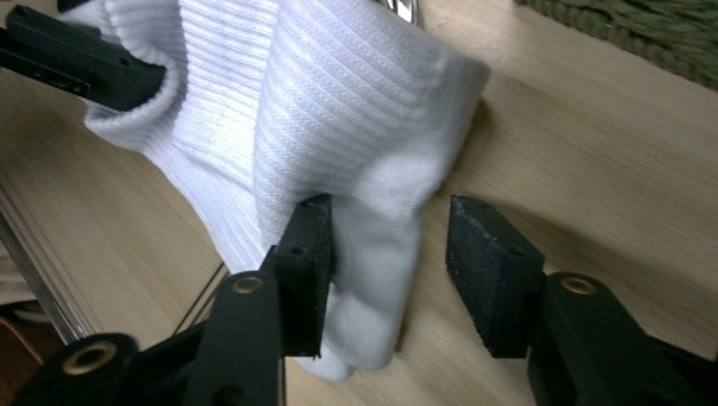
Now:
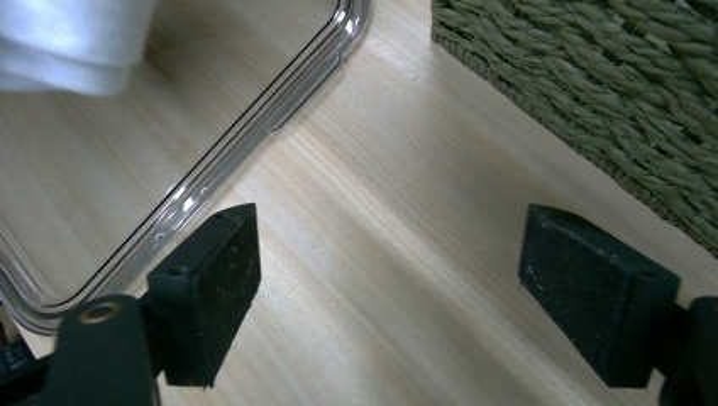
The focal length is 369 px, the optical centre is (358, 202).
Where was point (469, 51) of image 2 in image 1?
[576, 6]
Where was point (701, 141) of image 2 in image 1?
out of view
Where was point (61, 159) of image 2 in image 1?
[126, 224]
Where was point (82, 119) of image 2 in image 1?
[136, 178]
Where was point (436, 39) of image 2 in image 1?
[521, 1]
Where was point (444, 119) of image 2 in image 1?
[550, 106]
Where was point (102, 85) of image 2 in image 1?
moved
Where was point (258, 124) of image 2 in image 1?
hidden
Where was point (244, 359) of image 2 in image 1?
out of view
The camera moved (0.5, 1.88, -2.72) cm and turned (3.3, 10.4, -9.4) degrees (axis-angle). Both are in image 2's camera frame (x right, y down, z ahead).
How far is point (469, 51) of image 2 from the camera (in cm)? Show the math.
Same point in image 1: (576, 6)
Lens distortion: small
Corrected for the turn = (576, 6) rotated by (-3.3, -10.4, 9.4) degrees = (513, 77)
Parallax in x = 513 − 469 = 44 px
Pixels from centre = 513 − 358 = 155 px
Depth = (focal length × move right − pixels from centre × move ahead) / parallax = (369 × 0.5 − 155 × (-2.72)) / 44 = (184.5 − (-421.6)) / 44 = 606.1 / 44 = 13.8 cm
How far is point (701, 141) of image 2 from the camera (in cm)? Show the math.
Same point in image 1: out of view, so can't triangulate
Depth ≈ 8.6 cm
